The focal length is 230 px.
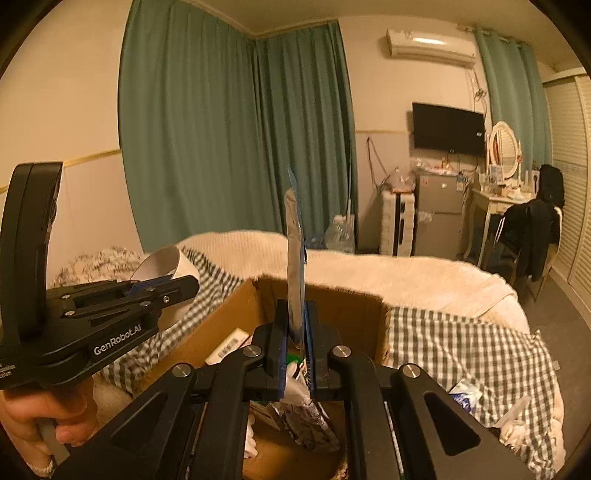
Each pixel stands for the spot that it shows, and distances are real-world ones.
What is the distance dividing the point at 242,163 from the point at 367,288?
1.808m

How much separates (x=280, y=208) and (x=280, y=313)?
2437 mm

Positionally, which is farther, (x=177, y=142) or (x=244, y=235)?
(x=177, y=142)

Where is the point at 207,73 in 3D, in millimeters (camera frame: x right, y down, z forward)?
(-673, -1339, 1275)

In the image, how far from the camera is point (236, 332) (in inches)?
12.16

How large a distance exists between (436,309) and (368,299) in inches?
9.99

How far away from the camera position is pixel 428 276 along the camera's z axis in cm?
53.6

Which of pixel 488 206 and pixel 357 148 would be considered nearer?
pixel 488 206

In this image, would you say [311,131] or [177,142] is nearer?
[177,142]

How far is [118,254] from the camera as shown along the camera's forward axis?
0.463 m

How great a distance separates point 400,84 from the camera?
154.8 cm

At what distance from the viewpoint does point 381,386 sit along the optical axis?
65 mm

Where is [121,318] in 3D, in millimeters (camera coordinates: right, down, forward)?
(-85, 35, 84)

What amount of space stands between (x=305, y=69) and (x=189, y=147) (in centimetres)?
151.8

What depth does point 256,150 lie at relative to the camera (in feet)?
7.108

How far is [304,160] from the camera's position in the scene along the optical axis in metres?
2.240

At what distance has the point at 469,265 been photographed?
0.529 meters

